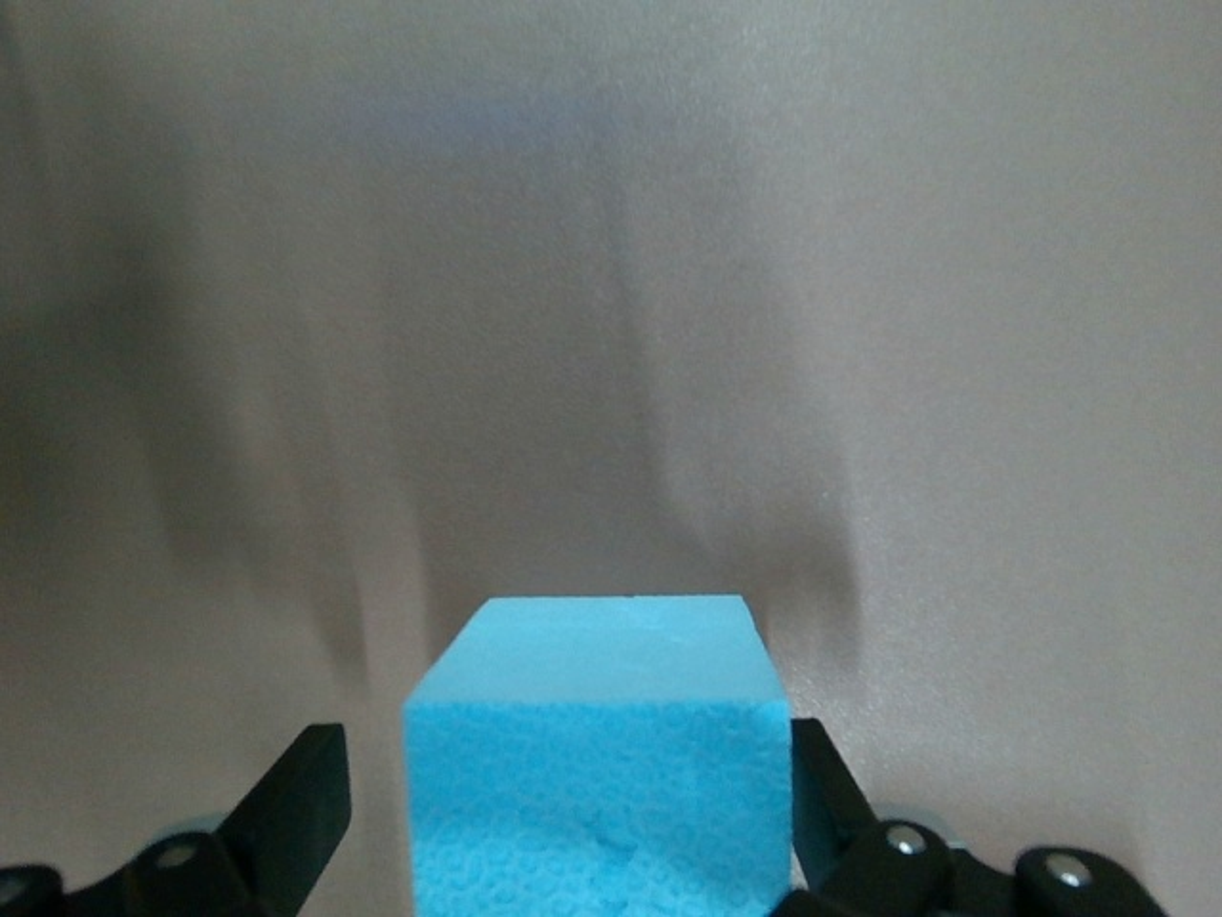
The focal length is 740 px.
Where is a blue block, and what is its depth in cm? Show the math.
Position in the image: (596, 749)
Edge pixels: (407, 756), (787, 756)
Size in the image = 787 - 407 = 380 px
Real size: about 5.7 cm
Depth = focal length * real size / size in the image = 740 * 5.7 / 380 = 11.1 cm
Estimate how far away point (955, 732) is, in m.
0.169
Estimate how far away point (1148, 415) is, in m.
0.161
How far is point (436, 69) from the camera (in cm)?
16.4
